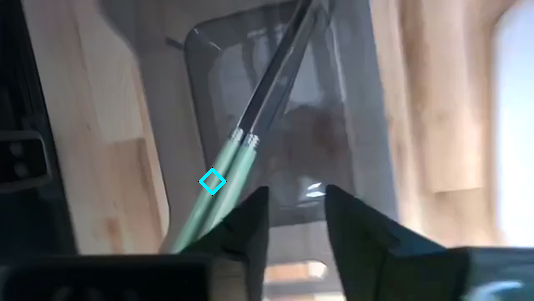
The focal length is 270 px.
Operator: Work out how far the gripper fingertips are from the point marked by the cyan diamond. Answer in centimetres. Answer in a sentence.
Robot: It's 6.8 centimetres.
